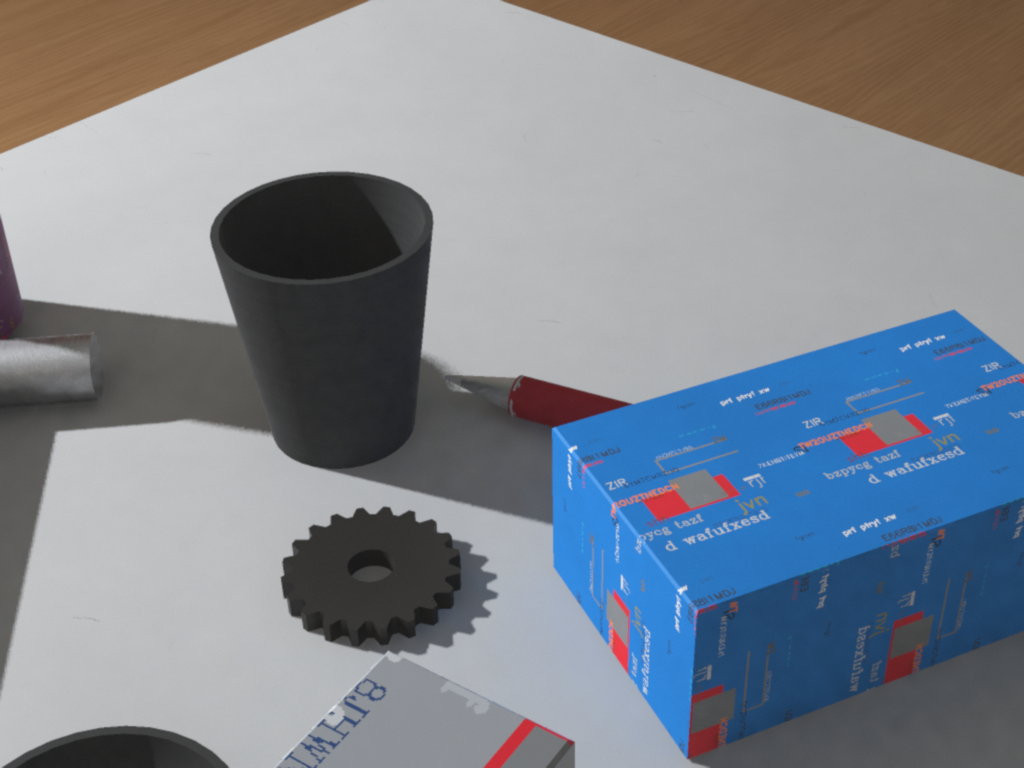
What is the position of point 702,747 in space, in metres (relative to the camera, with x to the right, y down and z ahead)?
(0.057, 0.109, 0.464)

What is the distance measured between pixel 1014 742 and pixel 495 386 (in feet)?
0.763

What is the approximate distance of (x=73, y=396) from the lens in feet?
1.995

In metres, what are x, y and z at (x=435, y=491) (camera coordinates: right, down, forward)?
(-0.028, 0.040, 0.569)

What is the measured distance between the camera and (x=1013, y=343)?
0.637 m

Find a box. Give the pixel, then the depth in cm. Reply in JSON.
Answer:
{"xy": [800, 526], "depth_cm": 45.6}

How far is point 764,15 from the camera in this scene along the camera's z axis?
291.5 centimetres

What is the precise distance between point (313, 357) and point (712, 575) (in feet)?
0.573

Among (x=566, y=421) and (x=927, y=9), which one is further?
(x=927, y=9)

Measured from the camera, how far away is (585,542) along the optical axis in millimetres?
497

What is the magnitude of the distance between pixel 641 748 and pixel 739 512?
0.078 metres

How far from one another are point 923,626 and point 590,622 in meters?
0.107

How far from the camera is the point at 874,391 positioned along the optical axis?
1.670 feet

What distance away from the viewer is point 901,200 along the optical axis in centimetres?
73.5

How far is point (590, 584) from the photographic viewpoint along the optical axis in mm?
503

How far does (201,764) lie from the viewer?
0.443 metres

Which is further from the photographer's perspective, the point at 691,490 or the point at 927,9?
the point at 927,9

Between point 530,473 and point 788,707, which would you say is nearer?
point 788,707
